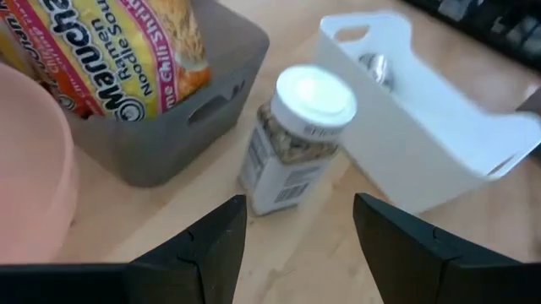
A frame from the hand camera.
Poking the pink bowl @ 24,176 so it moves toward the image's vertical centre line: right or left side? Left
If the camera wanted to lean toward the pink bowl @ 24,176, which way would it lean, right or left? Left
